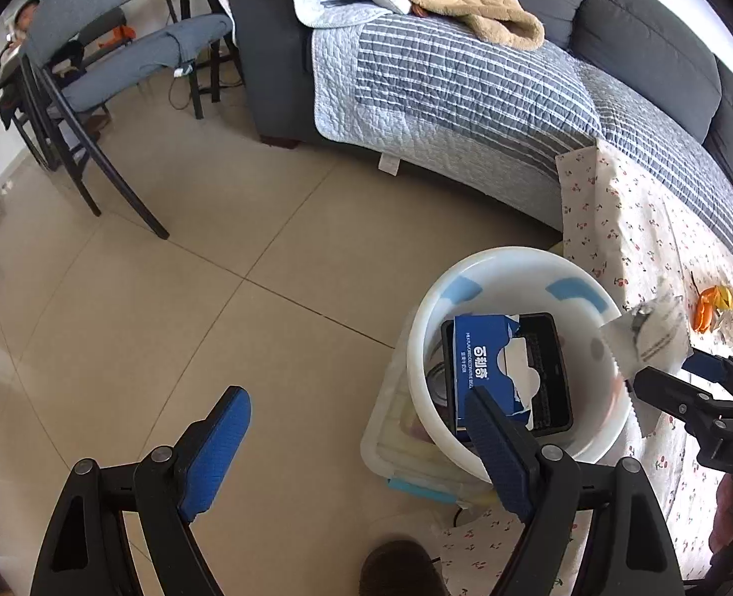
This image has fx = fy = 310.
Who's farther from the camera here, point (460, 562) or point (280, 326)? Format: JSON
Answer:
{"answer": "point (280, 326)"}
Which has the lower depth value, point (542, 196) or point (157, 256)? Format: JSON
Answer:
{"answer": "point (542, 196)"}
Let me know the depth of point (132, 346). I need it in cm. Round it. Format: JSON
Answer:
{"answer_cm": 49}
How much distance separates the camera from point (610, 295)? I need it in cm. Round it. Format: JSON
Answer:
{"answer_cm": 23}
